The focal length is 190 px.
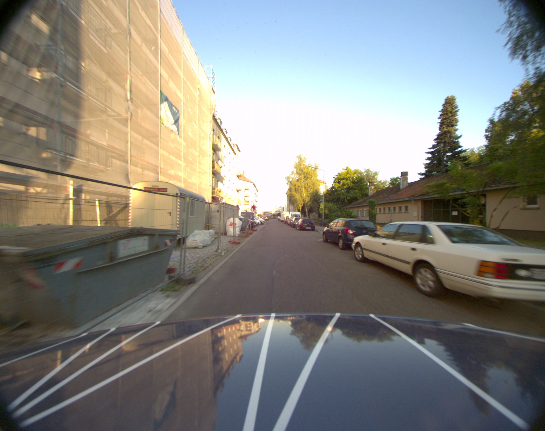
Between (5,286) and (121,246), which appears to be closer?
(5,286)

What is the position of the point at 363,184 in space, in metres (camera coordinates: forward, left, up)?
(43.59, -20.45, 7.45)

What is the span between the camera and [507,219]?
487 inches

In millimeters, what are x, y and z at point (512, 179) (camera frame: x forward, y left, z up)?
(10349, -12899, 2046)

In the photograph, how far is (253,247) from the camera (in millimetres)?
10336

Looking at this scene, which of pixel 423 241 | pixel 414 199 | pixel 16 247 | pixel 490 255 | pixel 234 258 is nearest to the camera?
pixel 16 247

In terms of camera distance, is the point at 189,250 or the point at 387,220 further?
the point at 387,220

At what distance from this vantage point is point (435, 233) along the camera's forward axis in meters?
3.80

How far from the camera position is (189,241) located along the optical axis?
9.02m

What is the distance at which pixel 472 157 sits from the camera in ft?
120

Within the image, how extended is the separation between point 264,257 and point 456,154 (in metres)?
39.4

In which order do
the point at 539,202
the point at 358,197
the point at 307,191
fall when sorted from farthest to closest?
the point at 307,191, the point at 358,197, the point at 539,202

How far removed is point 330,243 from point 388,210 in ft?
59.7

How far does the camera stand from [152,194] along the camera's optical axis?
823cm

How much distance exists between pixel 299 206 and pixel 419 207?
37.8 meters

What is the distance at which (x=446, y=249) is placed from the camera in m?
3.37

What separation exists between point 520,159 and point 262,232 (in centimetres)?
1736

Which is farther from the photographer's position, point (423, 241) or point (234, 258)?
point (234, 258)

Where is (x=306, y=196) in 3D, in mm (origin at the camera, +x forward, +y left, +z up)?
(44931, -7825, 5044)

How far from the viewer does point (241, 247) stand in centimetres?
1024

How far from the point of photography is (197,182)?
2155 cm

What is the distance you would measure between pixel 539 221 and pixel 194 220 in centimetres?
1931

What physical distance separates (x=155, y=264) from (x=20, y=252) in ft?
6.19
